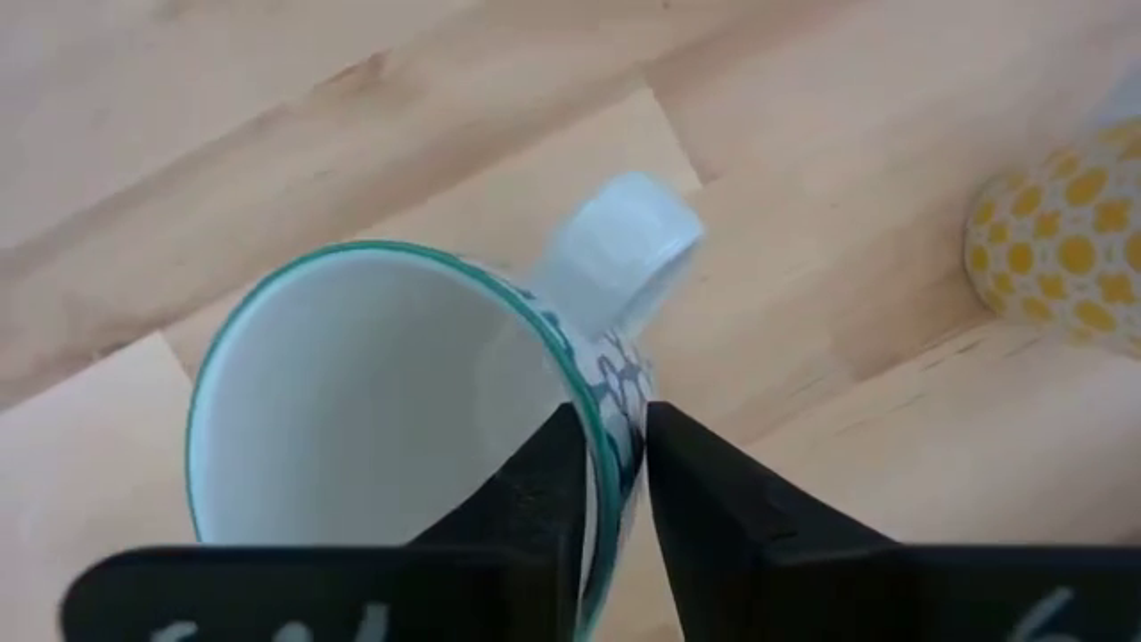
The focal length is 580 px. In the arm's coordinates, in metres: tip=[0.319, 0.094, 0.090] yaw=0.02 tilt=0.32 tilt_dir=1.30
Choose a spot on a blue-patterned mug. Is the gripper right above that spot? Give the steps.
Blue-patterned mug: pixel (362, 407)
Going straight down, the gripper lands at: (621, 423)
Error right in the image ≈ -0.055 m
Error up in the image ≈ -0.002 m
Image right, in the arm's axes = (cos(yaw), sin(yaw)) = (cos(0.02), sin(0.02)) = (1.000, 0.020)
Image up, in the arm's axes = (-sin(yaw), cos(yaw)) = (-0.020, 1.000)
Move = error right * image right + error up * image up = -0.055 * (1.000, 0.020) + (-0.002) * (-0.020, 1.000) = (-0.055, -0.003) m
Target = tip + move = (0.319, 0.094) + (-0.055, -0.003) = (0.264, 0.091) m
Distance to move = sqrt((-0.055)^2 + (-0.003)^2) = 0.055 m
Lined up (within 0.02 m)? 0.055 >= 0.02, so no
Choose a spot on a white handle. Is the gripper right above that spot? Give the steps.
White handle: pixel (612, 266)
Going straight down, the gripper lands at: (621, 423)
Error right in the image ≈ -0.004 m
Error up in the image ≈ 0.029 m
Image right, in the arm's axes = (cos(yaw), sin(yaw)) = (cos(0.02), sin(0.02)) = (1.000, 0.020)
Image up, in the arm's axes = (-sin(yaw), cos(yaw)) = (-0.020, 1.000)
Move = error right * image right + error up * image up = -0.004 * (1.000, 0.020) + 0.029 * (-0.020, 1.000) = (-0.005, 0.029) m
Target = tip + move = (0.319, 0.094) + (-0.005, 0.029) = (0.314, 0.123) m
Distance to move = sqrt((-0.005)^2 + 0.029^2) = 0.029 m
Lined up (within 0.02 m)? 0.029 >= 0.02, so no
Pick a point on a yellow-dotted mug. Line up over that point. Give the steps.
Yellow-dotted mug: pixel (1056, 213)
Going straight down, the gripper lands at: (621, 423)
Error right in the image ≈ 0.143 m
Error up in the image ≈ 0.050 m
Image right, in the arm's axes = (cos(yaw), sin(yaw)) = (cos(0.02), sin(0.02)) = (1.000, 0.020)
Image up, in the arm's axes = (-sin(yaw), cos(yaw)) = (-0.020, 1.000)
Move = error right * image right + error up * image up = 0.143 * (1.000, 0.020) + 0.050 * (-0.020, 1.000) = (0.142, 0.053) m
Target = tip + move = (0.319, 0.094) + (0.142, 0.053) = (0.461, 0.147) m
Distance to move = sqrt(0.142^2 + 0.053^2) = 0.152 m
Lined up already (within 0.02 m)? 0.152 >= 0.02, so no
